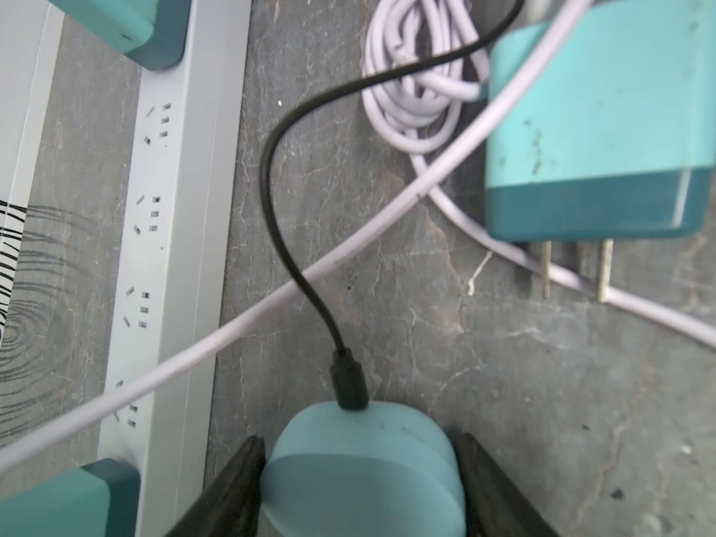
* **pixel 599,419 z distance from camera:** 0.083 m.
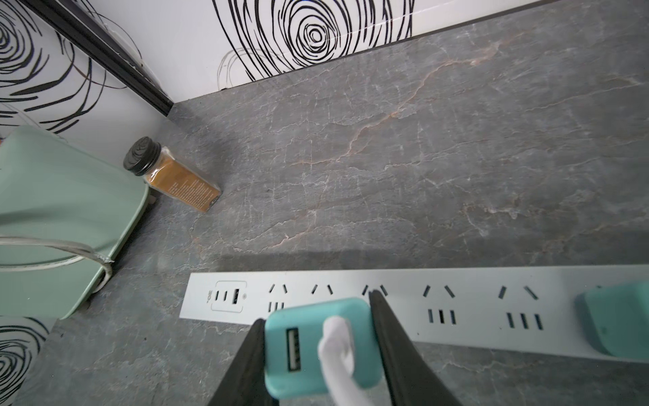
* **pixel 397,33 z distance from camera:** 0.344 m.
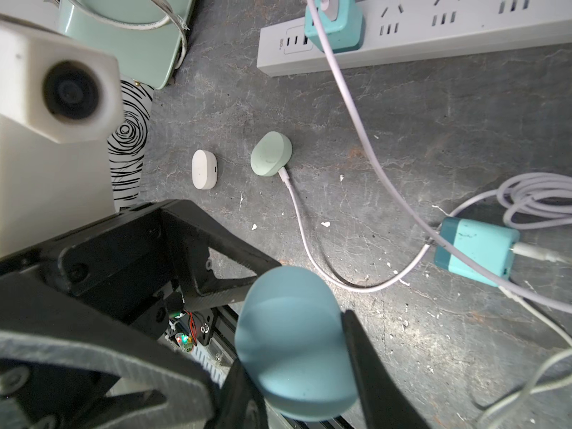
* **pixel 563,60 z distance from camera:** 0.198 m.
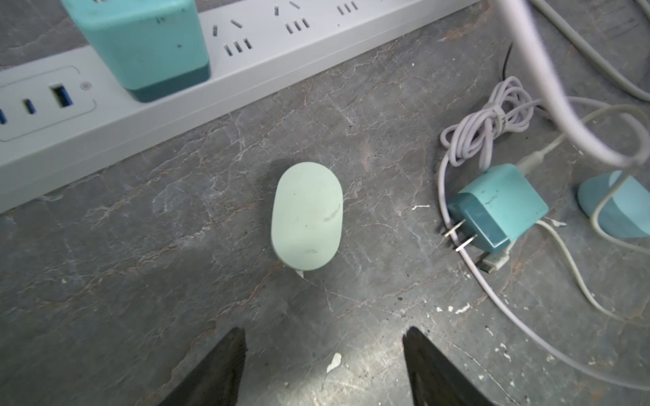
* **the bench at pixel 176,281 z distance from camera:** 0.129 m.
